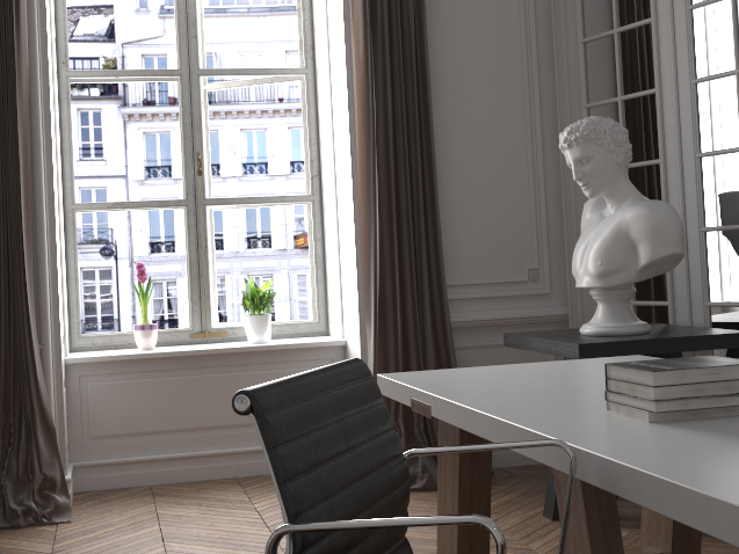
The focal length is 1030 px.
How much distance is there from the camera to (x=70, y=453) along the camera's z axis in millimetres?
5220

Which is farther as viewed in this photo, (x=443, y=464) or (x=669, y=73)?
(x=669, y=73)

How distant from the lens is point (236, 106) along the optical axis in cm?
861

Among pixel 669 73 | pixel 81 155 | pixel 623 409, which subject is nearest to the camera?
pixel 623 409

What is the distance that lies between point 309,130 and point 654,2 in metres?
2.02

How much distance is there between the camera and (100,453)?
17.3 ft

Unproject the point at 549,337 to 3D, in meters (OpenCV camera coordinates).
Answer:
(0.74, 0.25, 4.32)

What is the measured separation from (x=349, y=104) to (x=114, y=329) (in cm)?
394

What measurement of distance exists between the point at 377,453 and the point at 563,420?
542 millimetres

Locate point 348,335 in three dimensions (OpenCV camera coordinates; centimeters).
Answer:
(-11, 31, 548)

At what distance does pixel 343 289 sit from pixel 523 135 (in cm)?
126

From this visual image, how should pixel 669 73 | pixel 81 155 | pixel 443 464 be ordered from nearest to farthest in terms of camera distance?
1. pixel 443 464
2. pixel 669 73
3. pixel 81 155

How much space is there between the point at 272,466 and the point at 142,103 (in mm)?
7355

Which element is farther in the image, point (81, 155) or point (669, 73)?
point (81, 155)

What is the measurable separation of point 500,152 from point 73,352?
99.6 inches

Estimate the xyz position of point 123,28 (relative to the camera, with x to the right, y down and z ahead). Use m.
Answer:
(-2.05, -2.07, 8.38)

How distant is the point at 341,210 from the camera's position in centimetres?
550

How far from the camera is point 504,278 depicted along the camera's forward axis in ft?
17.9

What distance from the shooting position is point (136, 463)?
5.29 metres

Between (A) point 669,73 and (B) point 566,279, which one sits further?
(B) point 566,279

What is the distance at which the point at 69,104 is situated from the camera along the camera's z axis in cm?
551

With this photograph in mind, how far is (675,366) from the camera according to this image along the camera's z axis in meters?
2.15

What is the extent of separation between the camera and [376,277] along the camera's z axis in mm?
5098
